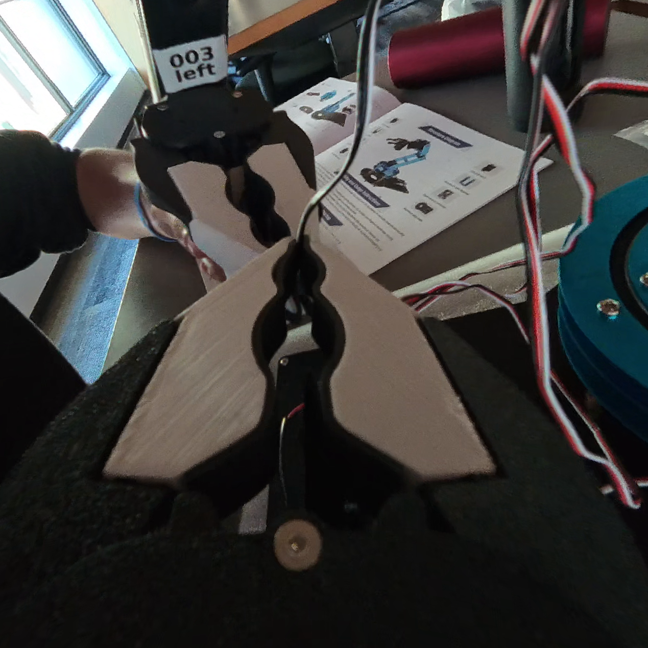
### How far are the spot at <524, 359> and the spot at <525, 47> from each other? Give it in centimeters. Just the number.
15.3

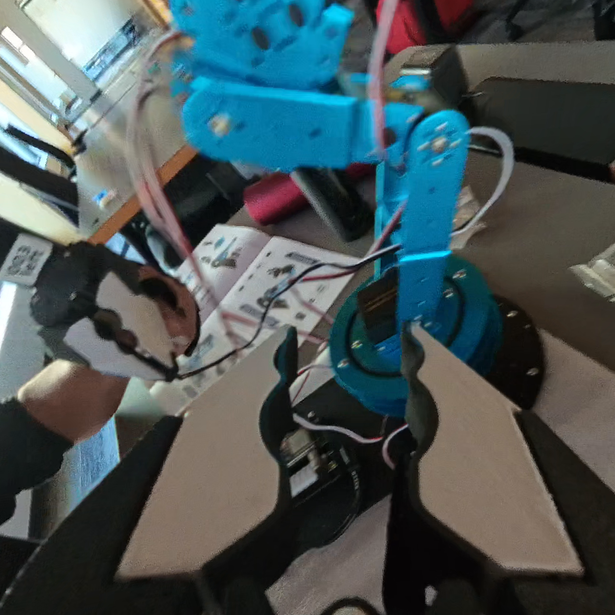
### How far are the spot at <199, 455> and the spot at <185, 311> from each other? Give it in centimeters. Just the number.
32.5

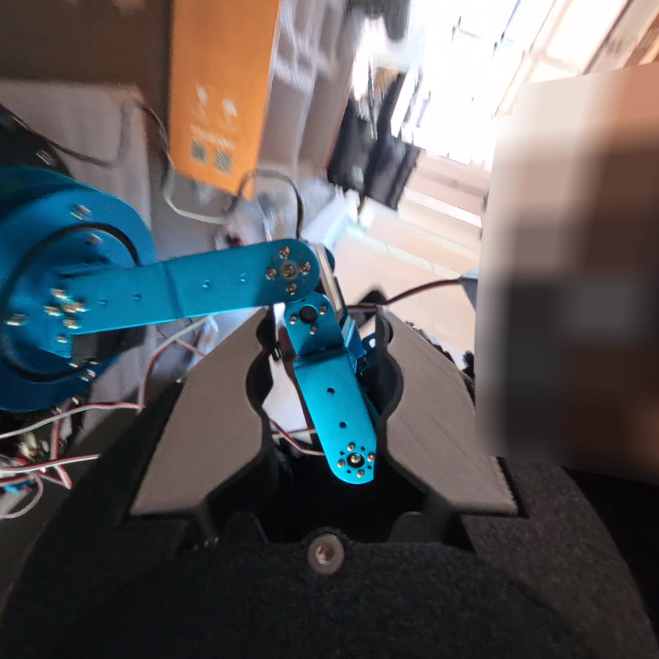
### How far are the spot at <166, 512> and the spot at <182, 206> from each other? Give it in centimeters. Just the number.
38.3

